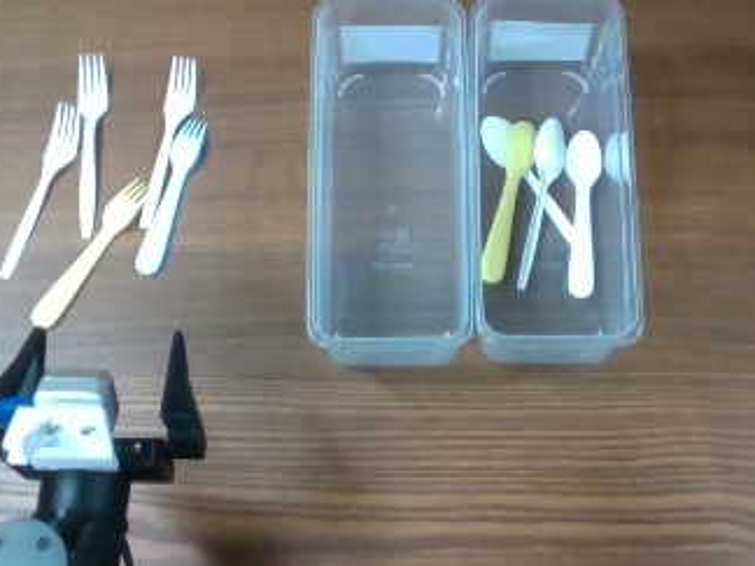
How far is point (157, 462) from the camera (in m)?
0.689
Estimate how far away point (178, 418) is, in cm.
69.3
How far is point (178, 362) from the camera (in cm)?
72.7
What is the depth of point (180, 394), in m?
0.706
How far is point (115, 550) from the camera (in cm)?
68.4
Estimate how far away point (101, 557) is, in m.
0.671
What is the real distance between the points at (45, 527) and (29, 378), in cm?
17.7
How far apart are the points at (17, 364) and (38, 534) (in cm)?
16.2
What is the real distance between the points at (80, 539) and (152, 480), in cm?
7.5
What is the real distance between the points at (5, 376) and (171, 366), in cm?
10.9
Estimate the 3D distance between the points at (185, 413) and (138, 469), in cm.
5.0
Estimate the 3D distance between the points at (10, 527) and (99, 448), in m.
0.101
